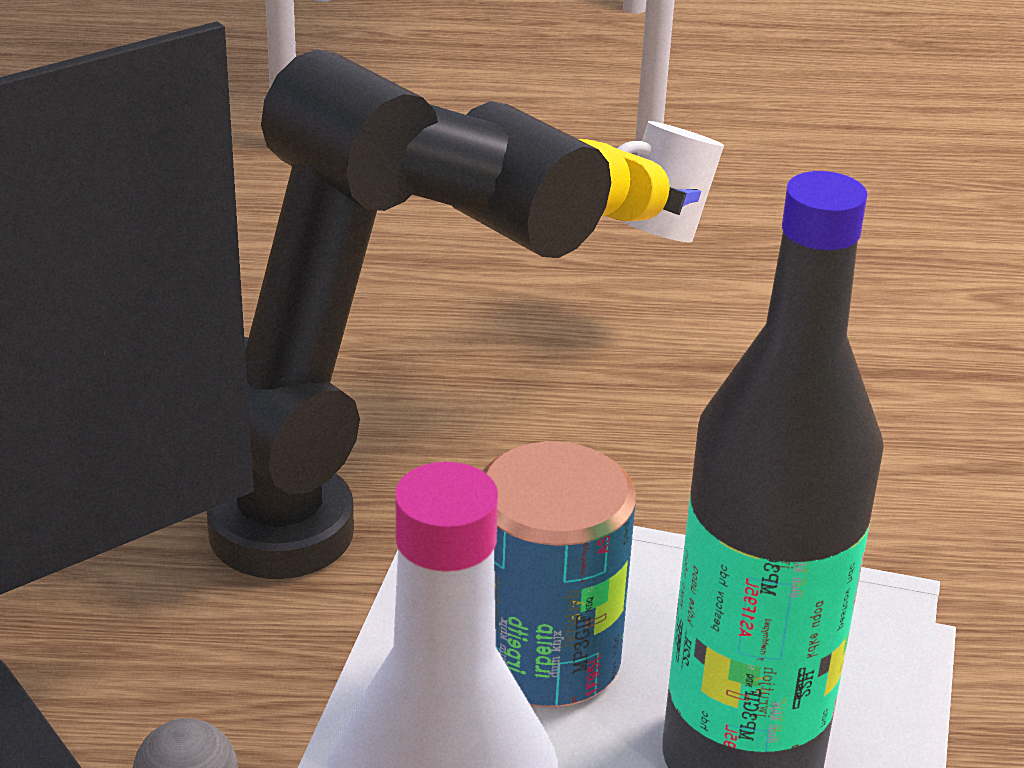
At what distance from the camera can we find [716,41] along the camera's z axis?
2.181 meters

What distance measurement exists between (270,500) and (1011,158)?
3.237 feet

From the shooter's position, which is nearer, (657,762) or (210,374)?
(657,762)

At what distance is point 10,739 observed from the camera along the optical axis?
4.035 ft

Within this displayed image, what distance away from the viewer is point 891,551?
143.2cm

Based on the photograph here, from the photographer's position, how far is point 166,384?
3.837ft

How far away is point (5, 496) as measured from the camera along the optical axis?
1.135m

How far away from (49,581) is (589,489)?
2.153 feet

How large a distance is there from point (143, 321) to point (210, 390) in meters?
0.081

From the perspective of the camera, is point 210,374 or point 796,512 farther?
point 210,374

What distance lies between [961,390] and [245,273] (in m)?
0.663

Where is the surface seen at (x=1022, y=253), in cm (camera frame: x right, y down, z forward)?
(50.0, -12.8, 180.6)

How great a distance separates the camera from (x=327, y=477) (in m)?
1.360

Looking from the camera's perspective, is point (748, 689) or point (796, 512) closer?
point (796, 512)

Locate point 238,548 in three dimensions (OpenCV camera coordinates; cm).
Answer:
(-20.3, 12.2, 136.9)

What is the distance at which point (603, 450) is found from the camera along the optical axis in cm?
152.6

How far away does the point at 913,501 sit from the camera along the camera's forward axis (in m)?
1.484
